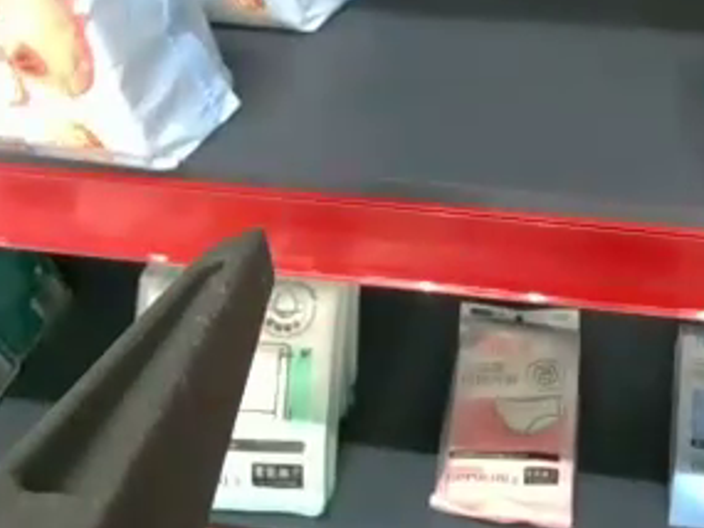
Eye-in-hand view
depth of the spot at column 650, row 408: 70.4 cm
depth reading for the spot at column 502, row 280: 33.6 cm
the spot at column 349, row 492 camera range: 70.9 cm
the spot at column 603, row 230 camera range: 31.2 cm
